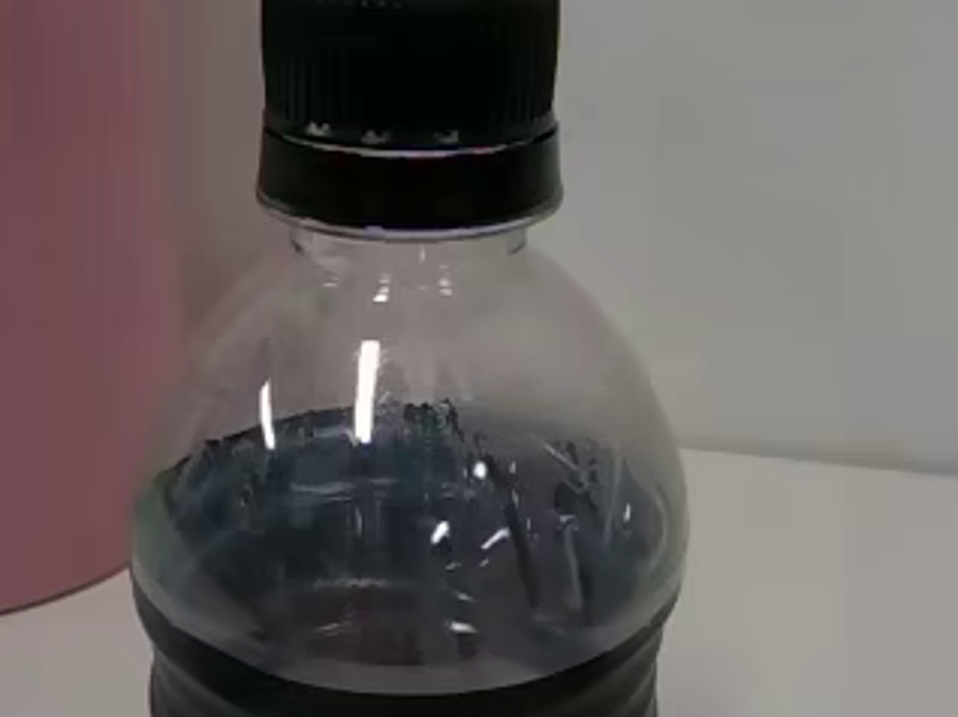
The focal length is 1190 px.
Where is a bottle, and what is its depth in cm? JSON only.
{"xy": [411, 567], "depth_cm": 11.9}
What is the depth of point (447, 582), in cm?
12.0
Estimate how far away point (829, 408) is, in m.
0.403
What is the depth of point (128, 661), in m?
0.313
